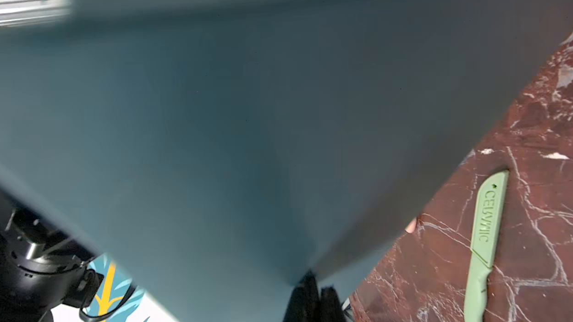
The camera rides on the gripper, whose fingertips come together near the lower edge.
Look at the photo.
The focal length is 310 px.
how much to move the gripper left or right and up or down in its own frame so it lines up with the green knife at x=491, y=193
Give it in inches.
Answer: Move the gripper 5.6 inches to the right and 2.6 inches down.
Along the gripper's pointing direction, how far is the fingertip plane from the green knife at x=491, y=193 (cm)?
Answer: Approx. 13.7 centimetres.
